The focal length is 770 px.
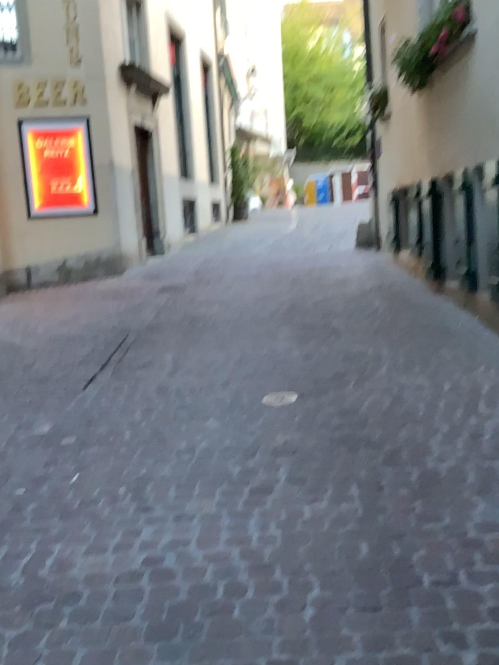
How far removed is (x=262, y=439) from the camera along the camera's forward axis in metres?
3.84

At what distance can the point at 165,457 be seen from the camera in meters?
3.69

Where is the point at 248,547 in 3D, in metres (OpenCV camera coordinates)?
(0.00, 0.76, 2.75)

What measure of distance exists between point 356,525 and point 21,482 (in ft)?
4.99

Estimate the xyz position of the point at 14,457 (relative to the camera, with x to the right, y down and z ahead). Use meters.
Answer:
(-1.14, 0.60, 3.69)

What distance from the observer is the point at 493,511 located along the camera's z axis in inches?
113

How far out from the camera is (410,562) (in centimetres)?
257

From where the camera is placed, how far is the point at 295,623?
229 centimetres

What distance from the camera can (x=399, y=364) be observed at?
470 cm

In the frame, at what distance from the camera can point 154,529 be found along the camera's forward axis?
9.69 feet

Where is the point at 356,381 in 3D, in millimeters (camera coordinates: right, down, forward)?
(622, 288, 4526)

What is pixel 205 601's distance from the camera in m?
2.44

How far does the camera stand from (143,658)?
217cm
